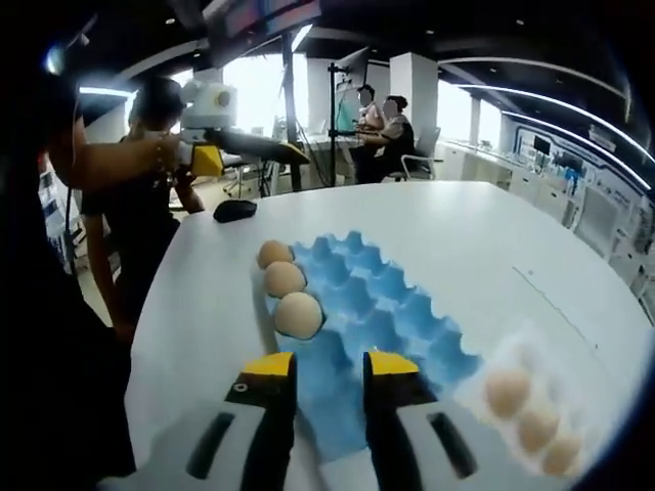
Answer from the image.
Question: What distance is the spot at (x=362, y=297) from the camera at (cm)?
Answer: Maybe 20 centimetres.

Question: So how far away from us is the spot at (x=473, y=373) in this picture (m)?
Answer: 0.12 metres or so.

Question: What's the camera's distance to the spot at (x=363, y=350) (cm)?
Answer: About 16 centimetres.

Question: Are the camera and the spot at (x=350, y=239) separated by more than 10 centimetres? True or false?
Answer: True.

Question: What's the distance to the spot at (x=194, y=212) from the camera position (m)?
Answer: It's roughly 0.81 metres from the lens.

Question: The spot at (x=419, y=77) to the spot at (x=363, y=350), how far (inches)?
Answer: It's about 186 inches.

